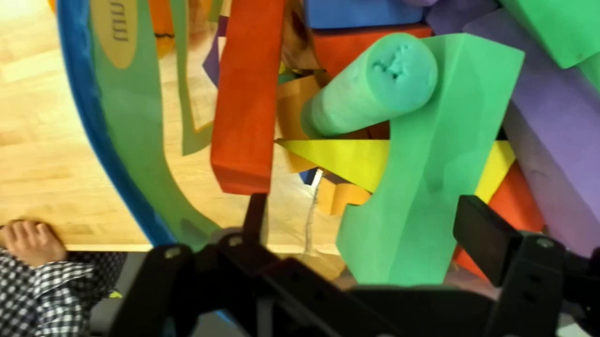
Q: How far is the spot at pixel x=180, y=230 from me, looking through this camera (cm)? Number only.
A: 19.3
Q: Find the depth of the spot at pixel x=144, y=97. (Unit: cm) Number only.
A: 18.8
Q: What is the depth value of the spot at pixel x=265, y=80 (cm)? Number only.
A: 21.7
